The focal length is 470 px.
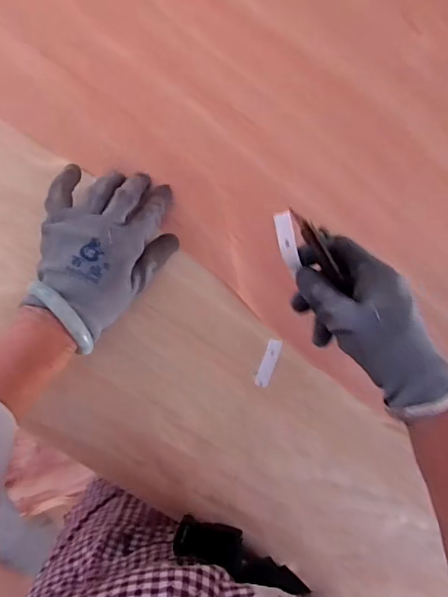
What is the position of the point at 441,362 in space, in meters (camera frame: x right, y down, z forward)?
(0.145, 0.043, 0.321)

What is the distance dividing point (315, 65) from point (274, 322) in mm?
259

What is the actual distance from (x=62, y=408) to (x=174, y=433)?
4.19 inches

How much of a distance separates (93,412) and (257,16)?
414 millimetres

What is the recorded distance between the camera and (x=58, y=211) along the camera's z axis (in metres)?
0.379

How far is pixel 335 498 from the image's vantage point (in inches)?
18.33

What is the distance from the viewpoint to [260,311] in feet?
1.456

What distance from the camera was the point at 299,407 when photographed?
0.463m

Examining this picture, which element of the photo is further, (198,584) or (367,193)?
(367,193)

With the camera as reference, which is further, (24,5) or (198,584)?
(24,5)

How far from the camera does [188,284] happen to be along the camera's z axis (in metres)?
0.441

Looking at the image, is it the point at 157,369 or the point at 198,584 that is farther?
the point at 157,369

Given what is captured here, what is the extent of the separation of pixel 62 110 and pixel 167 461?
1.122 ft

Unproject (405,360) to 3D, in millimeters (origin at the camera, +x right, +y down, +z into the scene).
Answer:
(120, 41, 317)

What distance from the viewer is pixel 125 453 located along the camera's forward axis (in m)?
0.438

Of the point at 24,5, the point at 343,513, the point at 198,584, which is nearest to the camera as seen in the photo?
the point at 198,584

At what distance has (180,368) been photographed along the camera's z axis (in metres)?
0.443

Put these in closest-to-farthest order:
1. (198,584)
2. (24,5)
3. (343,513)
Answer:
1. (198,584)
2. (24,5)
3. (343,513)

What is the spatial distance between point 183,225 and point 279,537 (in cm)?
31.7

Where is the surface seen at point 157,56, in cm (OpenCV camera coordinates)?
(-6.3, -23.0, 43.3)

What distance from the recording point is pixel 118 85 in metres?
0.431

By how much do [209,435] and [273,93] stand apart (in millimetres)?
341

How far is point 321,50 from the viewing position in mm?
462
